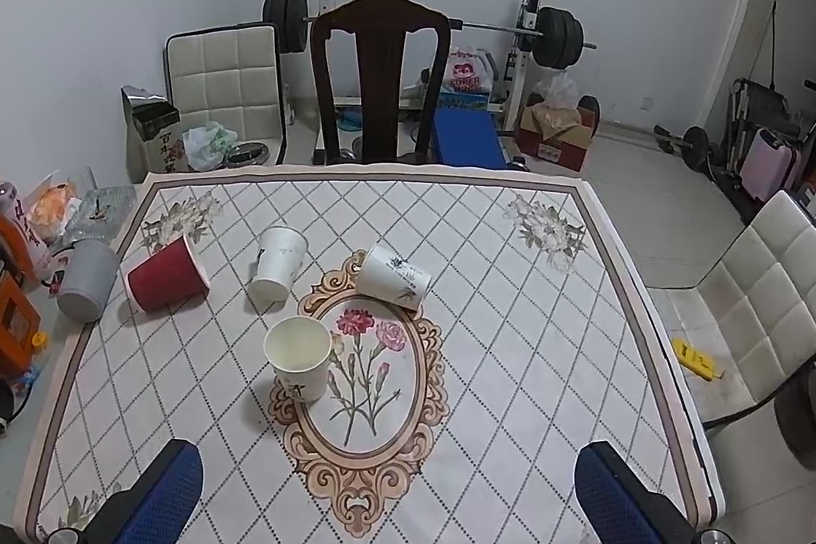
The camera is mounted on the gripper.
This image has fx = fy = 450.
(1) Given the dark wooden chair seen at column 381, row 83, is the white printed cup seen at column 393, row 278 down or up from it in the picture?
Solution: Down.
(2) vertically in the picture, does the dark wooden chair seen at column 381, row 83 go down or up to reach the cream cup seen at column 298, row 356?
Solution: Down.
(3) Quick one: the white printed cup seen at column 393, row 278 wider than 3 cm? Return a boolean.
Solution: True
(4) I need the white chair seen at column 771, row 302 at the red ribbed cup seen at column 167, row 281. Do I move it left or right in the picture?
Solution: Left.
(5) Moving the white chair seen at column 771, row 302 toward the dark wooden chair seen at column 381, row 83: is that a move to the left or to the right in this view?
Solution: Left.
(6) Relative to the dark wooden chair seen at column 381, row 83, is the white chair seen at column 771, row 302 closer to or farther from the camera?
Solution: Closer.
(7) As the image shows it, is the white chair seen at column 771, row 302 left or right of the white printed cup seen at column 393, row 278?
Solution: Right.
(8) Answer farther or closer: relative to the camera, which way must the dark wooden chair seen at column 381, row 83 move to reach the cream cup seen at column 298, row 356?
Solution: Closer.
